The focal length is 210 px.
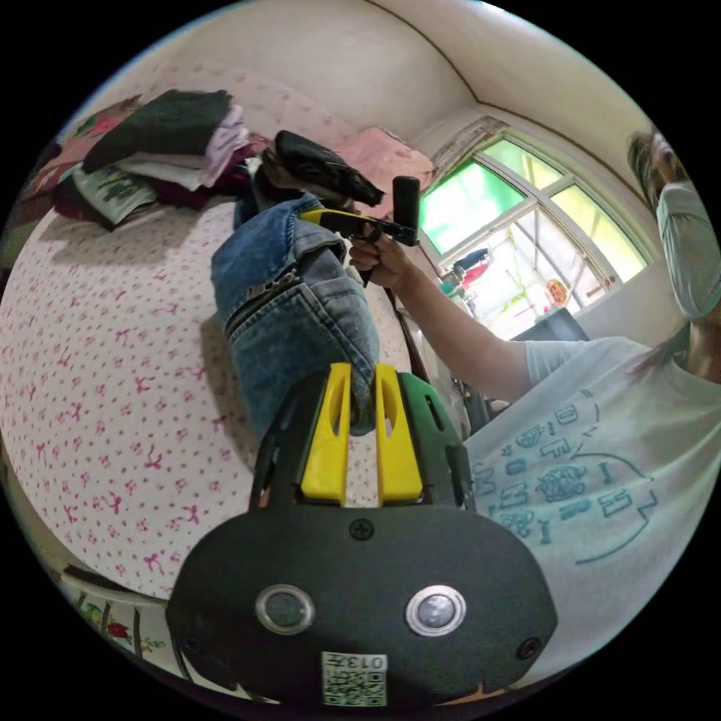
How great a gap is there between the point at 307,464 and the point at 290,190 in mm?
619

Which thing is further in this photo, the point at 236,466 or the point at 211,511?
the point at 236,466

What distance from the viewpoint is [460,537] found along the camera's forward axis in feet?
0.138

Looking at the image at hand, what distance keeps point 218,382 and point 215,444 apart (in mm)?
102

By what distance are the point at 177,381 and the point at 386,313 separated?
0.746 m

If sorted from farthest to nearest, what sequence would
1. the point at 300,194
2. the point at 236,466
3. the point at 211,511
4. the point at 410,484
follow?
the point at 300,194, the point at 236,466, the point at 211,511, the point at 410,484

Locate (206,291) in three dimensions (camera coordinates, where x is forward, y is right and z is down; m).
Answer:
(0.340, -0.314, -0.149)

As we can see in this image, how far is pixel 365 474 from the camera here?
423 millimetres

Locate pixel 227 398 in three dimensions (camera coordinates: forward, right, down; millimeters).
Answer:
(301, -220, 52)

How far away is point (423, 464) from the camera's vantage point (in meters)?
0.068

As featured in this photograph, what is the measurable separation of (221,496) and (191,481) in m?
0.048

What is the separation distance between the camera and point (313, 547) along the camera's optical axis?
4.1 centimetres

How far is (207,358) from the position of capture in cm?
30.1

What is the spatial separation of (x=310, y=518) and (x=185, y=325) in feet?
1.305

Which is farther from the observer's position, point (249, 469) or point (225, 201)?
point (225, 201)

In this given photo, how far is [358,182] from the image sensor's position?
450 mm

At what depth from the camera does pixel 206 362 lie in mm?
297

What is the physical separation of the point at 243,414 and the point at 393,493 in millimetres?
327

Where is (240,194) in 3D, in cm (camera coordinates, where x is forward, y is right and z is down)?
(50.0, -41.3, -58.1)

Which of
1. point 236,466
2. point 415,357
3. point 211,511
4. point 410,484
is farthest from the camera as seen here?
point 415,357

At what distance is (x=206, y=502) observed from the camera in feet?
0.673

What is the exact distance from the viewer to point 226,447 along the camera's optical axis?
0.266 meters
